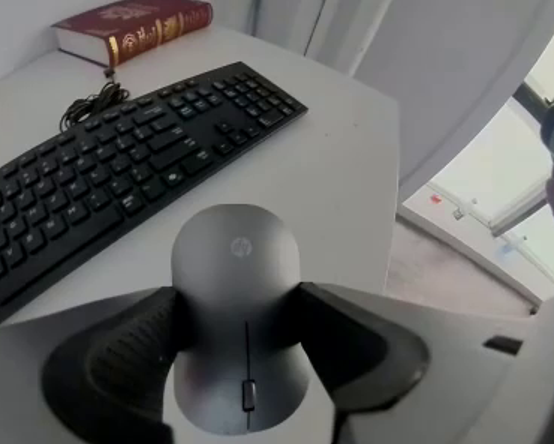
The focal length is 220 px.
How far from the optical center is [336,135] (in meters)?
0.272

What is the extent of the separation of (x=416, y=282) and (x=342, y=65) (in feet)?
3.766

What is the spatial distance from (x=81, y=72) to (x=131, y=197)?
0.257m

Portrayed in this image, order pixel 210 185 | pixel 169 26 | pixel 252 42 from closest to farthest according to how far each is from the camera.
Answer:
pixel 210 185
pixel 169 26
pixel 252 42

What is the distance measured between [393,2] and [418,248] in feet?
4.047

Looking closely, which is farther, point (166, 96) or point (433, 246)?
point (433, 246)

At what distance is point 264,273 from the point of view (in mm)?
93

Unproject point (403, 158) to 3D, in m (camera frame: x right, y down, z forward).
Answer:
(0.619, -0.279, 1.022)

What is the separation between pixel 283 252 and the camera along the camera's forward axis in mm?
100

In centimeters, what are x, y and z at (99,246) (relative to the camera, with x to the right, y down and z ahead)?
(-12.1, 2.3, 13.0)

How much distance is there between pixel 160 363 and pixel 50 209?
140mm

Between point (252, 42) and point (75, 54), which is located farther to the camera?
point (252, 42)

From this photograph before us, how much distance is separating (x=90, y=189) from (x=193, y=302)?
13.0 centimetres

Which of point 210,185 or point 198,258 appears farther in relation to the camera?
point 210,185

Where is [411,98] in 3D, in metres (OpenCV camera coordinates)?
(0.571, -0.468, 0.791)

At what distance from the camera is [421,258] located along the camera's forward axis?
1271mm

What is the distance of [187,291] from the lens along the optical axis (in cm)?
8.8

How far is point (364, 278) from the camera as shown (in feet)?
0.647

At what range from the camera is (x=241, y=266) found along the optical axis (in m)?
0.090

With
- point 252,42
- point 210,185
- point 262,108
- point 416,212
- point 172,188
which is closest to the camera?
point 172,188

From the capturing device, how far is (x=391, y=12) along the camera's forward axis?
0.560 metres

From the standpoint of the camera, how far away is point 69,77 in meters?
0.187

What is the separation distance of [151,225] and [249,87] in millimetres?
198
